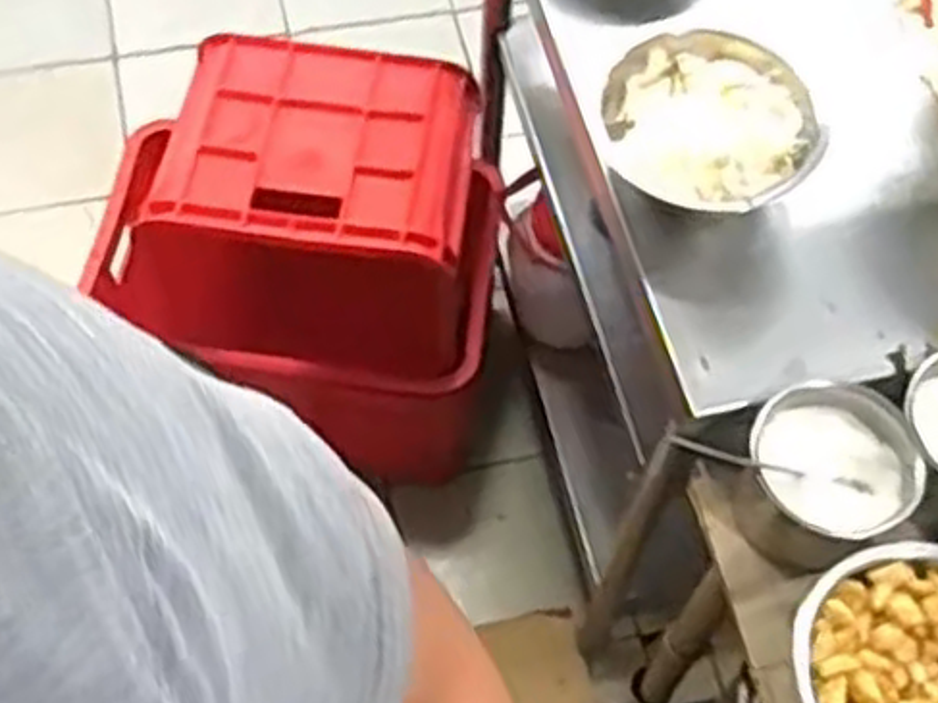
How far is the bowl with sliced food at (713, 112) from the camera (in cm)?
87.4
